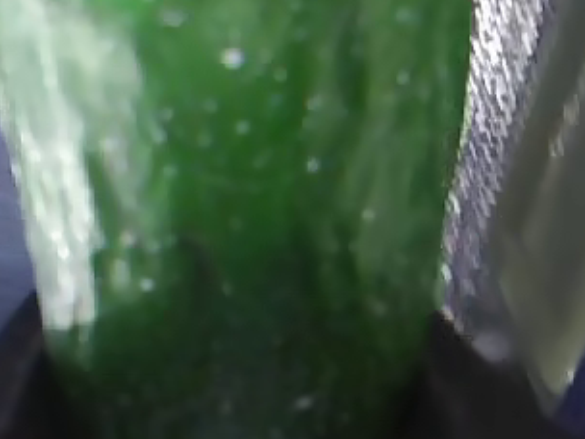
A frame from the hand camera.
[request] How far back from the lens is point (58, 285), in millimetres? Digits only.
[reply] 85
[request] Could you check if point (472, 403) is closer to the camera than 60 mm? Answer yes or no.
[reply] No
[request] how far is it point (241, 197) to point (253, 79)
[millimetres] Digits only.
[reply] 10
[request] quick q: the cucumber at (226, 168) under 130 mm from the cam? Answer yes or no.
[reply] Yes
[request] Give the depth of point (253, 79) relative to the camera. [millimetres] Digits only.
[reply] 73
